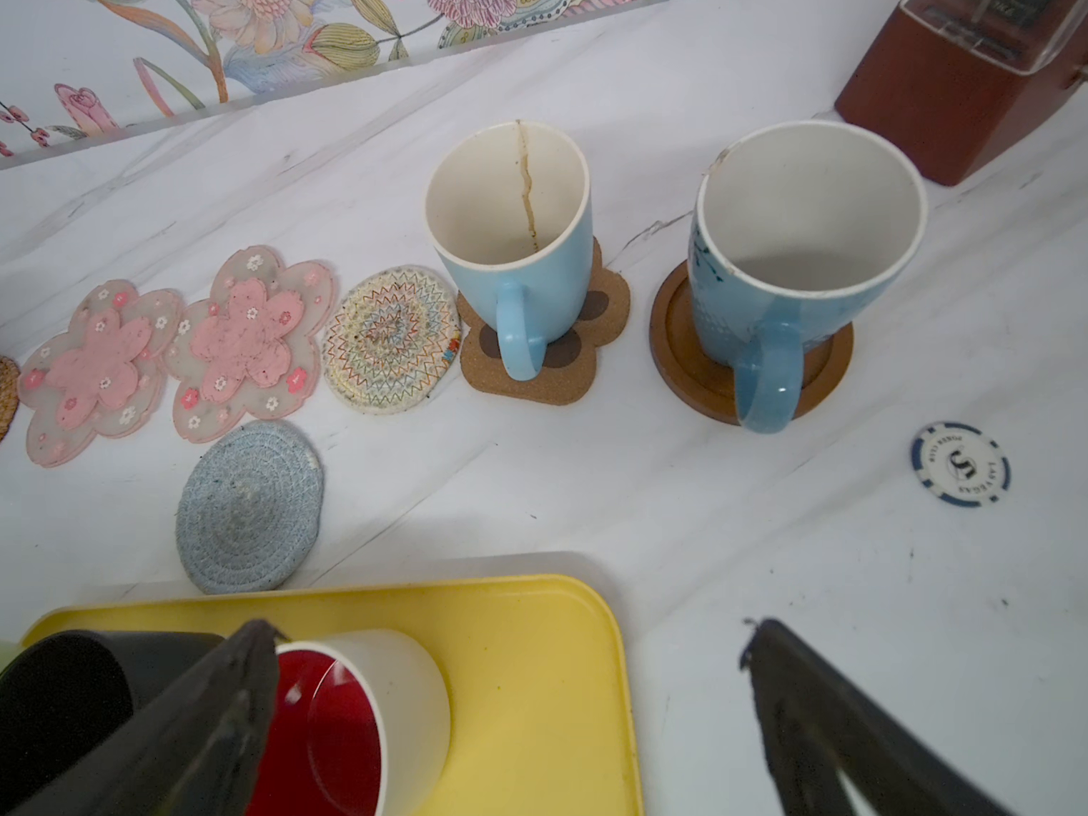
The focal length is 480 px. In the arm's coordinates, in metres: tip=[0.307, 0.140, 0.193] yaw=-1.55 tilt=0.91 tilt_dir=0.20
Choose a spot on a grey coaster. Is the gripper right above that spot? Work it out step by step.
Grey coaster: at (255, 484)
Spot straight below the gripper: (578, 619)
Offset right in the picture ≈ -0.208 m
Offset up in the picture ≈ 0.076 m
Picture right, in the arm's axes = (cos(yaw), sin(yaw)) = (cos(-1.55), sin(-1.55)) = (0.021, -1.000)
Picture up, in the arm's axes = (-sin(yaw), cos(yaw)) = (1.000, 0.021)
Move = offset right × picture right + offset up × picture up = -0.208 × (0.021, -1.000) + 0.076 × (1.000, 0.021) = (0.072, 0.210) m
New position = tip + move = (0.307, 0.140) + (0.072, 0.210) = (0.379, 0.350) m
Distance to move = √(0.072² + 0.210²) = 0.222 m
Lined up (within 0.02 m)? 0.222 ≥ 0.02, so no
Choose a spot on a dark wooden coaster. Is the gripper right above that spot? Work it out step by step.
Dark wooden coaster: at (698, 377)
Spot straight below the gripper: (578, 619)
Offset right in the picture ≈ 0.078 m
Offset up in the picture ≈ 0.119 m
Picture right, in the arm's axes = (cos(yaw), sin(yaw)) = (cos(-1.55), sin(-1.55)) = (0.021, -1.000)
Picture up, in the arm's axes = (-sin(yaw), cos(yaw)) = (1.000, 0.021)
Move = offset right × picture right + offset up × picture up = 0.078 × (0.021, -1.000) + 0.119 × (1.000, 0.021) = (0.121, -0.076) m
New position = tip + move = (0.307, 0.140) + (0.121, -0.076) = (0.428, 0.064) m
Distance to move = √(0.121² + (-0.076)²) = 0.143 m
Lined up (within 0.02 m)? 0.143 ≥ 0.02, so no
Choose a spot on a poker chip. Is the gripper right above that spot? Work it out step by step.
Poker chip: at (961, 464)
Spot straight below the gripper: (578, 619)
Offset right in the picture ≈ 0.197 m
Offset up in the picture ≈ 0.066 m
Picture right, in the arm's axes = (cos(yaw), sin(yaw)) = (cos(-1.55), sin(-1.55)) = (0.021, -1.000)
Picture up, in the arm's axes = (-sin(yaw), cos(yaw)) = (1.000, 0.021)
Move = offset right × picture right + offset up × picture up = 0.197 × (0.021, -1.000) + 0.066 × (1.000, 0.021) = (0.070, -0.196) m
New position = tip + move = (0.307, 0.140) + (0.070, -0.196) = (0.377, -0.056) m
Distance to move = √(0.070² + (-0.196)²) = 0.208 m
Lined up (within 0.02 m)? 0.208 ≥ 0.02, so no
